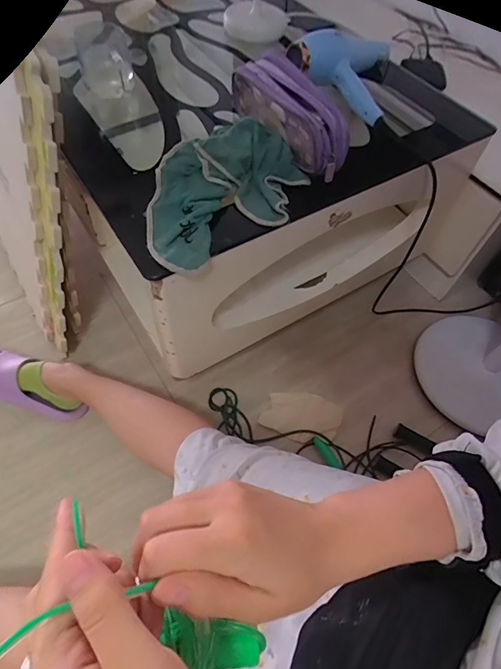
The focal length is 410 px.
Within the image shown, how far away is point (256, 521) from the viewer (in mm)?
221

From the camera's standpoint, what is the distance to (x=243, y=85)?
63.6cm

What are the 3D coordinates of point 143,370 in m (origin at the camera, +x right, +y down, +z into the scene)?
(-0.239, 0.080, 0.922)

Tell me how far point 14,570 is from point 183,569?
0.69 m

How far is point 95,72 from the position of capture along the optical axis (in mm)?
706

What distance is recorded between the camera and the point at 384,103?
37.09 inches

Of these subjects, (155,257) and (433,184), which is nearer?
(155,257)

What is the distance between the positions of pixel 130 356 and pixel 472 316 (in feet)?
2.62

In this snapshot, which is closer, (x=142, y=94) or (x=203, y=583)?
(x=203, y=583)

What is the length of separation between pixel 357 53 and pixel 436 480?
0.72m

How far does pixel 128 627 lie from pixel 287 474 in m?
0.39

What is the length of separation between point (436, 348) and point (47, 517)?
2.845 feet

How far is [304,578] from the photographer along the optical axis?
223mm

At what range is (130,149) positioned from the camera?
76.3cm

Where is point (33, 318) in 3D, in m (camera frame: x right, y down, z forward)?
(-0.499, -0.037, 0.951)

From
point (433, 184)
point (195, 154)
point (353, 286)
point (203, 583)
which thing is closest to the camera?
point (203, 583)

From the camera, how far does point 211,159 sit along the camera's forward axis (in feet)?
1.92

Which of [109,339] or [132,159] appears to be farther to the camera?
[109,339]

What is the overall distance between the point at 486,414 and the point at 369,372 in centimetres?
27.5

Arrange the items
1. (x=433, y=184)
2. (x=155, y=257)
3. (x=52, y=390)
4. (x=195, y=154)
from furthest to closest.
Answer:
1. (x=52, y=390)
2. (x=433, y=184)
3. (x=195, y=154)
4. (x=155, y=257)

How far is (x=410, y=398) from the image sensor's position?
0.90 metres

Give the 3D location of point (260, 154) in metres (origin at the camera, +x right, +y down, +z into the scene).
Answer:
(0.015, -0.260, 0.600)

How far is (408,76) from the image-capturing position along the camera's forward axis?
2.701 ft
